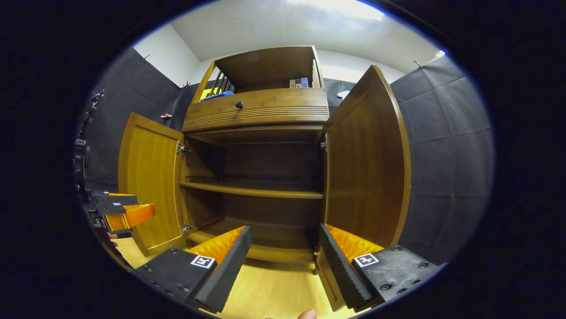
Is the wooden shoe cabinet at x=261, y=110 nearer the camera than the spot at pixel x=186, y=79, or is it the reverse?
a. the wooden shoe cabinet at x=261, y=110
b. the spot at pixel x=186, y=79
a
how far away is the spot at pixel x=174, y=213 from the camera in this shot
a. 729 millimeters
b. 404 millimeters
b
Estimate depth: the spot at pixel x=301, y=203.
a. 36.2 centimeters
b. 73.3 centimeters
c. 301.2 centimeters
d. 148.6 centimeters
b
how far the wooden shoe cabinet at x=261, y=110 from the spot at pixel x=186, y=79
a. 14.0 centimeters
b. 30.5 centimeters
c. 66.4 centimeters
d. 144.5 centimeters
d
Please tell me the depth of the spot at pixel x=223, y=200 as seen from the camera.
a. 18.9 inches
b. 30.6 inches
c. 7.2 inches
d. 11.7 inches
b
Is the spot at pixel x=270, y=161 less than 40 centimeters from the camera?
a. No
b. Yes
a
